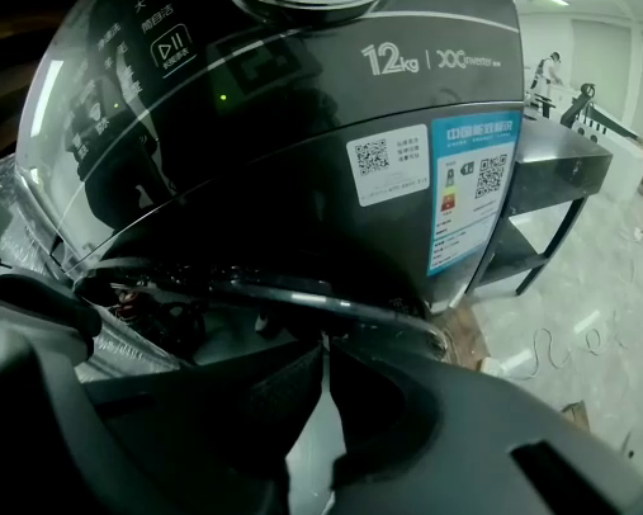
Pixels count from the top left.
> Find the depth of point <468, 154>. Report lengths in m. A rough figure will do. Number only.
0.08
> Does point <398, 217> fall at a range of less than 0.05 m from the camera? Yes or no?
no
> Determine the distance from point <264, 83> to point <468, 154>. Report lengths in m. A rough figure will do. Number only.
0.10
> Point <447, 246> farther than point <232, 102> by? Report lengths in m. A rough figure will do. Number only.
0.06
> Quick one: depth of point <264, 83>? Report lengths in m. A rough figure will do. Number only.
0.06
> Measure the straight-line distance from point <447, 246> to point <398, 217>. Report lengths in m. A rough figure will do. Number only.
0.05
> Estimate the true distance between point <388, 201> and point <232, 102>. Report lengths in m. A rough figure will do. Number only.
0.09
